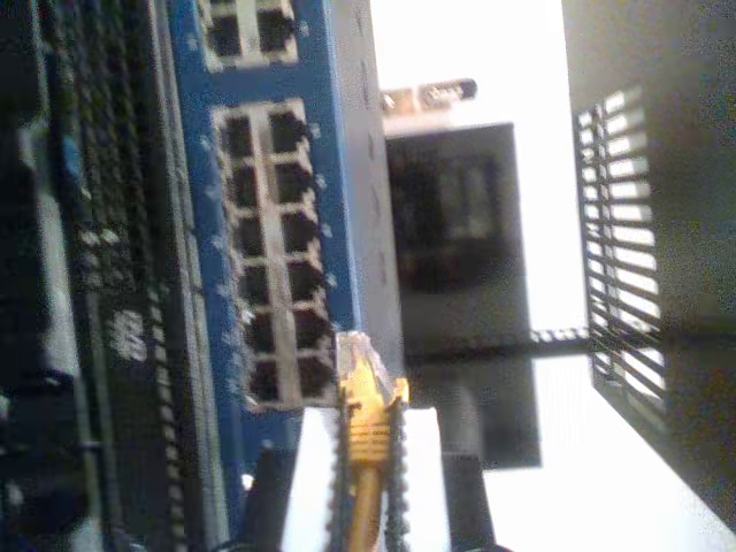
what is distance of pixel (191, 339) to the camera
19.2 centimetres
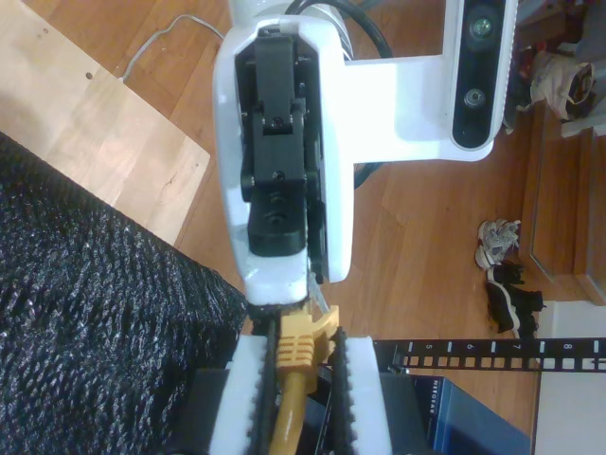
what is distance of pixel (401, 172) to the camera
281.0 centimetres
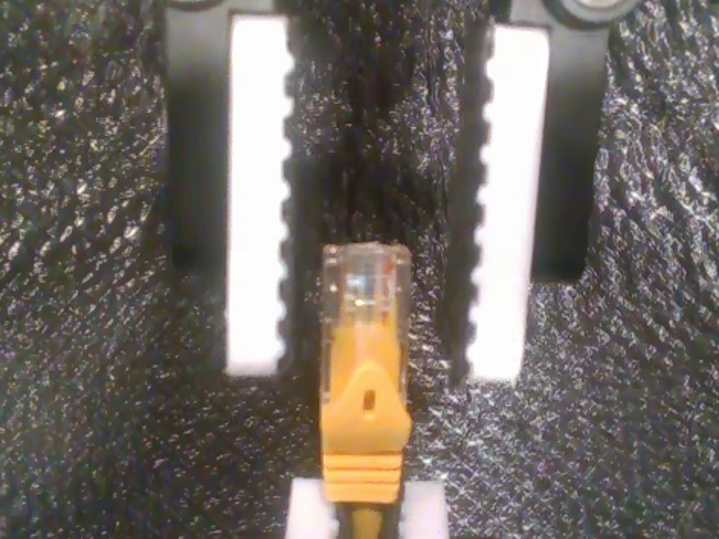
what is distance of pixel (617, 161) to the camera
39.9 centimetres
